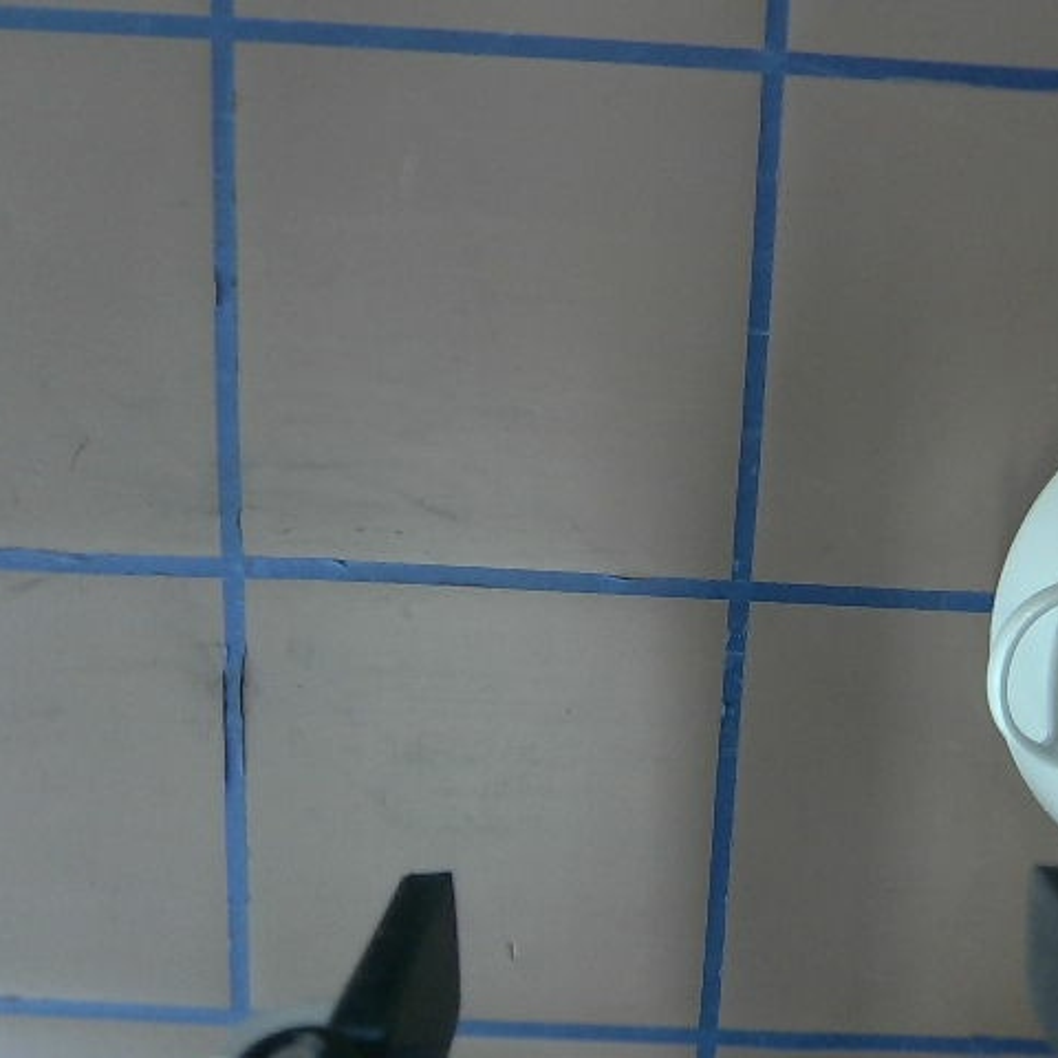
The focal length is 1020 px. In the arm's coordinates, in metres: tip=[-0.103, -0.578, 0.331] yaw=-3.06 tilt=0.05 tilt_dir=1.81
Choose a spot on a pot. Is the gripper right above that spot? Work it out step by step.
Pot: pixel (1045, 638)
Spot straight below the gripper: (676, 546)
Offset right in the picture ≈ 0.139 m
Offset up in the picture ≈ -0.021 m
Picture right, in the arm's axes = (cos(yaw), sin(yaw)) = (cos(-3.06), sin(-3.06)) = (-0.997, -0.082)
Picture up, in the arm's axes = (-sin(yaw), cos(yaw)) = (0.082, -0.997)
Move = offset right × picture right + offset up × picture up = 0.139 × (-0.997, -0.082) + (-0.021) × (0.082, -0.997) = (-0.140, 0.010) m
New position = tip + move = (-0.103, -0.578) + (-0.140, 0.010) = (-0.243, -0.568) m
Length of the move = √((-0.140)² + 0.010²) = 0.140 m
Lined up (within 0.02 m)? 0.140 ≥ 0.02, so no
